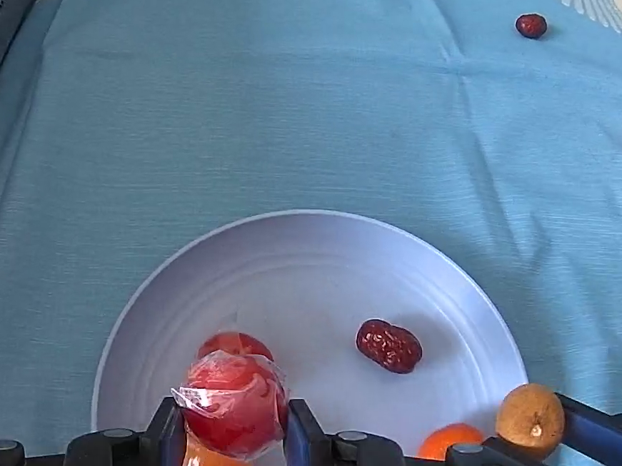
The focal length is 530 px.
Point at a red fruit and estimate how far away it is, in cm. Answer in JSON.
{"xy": [381, 342], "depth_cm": 23.6}
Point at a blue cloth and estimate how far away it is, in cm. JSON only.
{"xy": [195, 90], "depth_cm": 32.9}
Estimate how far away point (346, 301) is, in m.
0.256
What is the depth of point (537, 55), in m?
0.364
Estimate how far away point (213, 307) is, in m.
0.250
